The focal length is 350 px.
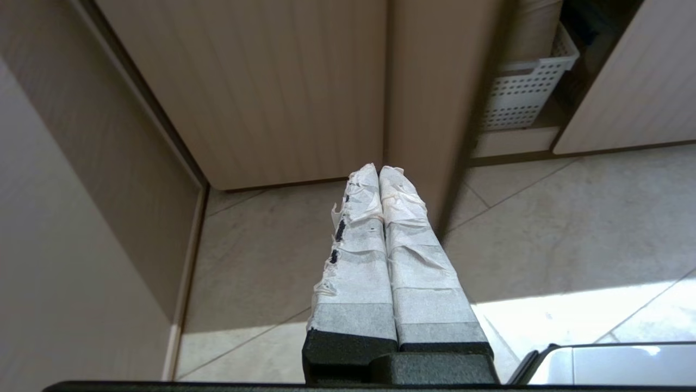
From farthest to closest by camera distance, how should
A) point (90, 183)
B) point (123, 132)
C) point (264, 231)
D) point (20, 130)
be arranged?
point (264, 231)
point (123, 132)
point (90, 183)
point (20, 130)

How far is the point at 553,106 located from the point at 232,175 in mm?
800

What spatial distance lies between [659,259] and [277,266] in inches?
32.68

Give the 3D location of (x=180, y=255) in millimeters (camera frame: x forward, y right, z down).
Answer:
(751, -355, 119)

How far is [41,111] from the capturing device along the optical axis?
1.416ft

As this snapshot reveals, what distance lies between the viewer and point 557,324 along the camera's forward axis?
0.69 metres

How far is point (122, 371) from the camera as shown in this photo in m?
0.53

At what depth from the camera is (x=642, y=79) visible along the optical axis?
70.0 centimetres

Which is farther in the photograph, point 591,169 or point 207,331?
point 591,169

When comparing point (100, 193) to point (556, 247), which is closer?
point (100, 193)

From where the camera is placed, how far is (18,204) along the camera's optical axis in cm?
38.7

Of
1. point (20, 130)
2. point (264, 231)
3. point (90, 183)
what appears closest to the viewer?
point (20, 130)

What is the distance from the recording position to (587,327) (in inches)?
26.77

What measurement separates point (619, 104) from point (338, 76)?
61.4 centimetres

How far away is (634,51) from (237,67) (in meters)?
0.72

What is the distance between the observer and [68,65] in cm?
48.5

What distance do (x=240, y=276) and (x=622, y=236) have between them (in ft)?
2.83

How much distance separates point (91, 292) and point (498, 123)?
2.913 ft

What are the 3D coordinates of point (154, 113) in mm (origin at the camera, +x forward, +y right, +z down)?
(685, -375, -167)

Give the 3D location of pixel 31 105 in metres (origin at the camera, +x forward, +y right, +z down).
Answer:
(0.420, -0.378, -0.112)

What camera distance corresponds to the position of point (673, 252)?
2.471 feet

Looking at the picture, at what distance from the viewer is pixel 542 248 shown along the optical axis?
782mm

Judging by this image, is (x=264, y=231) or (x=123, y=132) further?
(x=264, y=231)
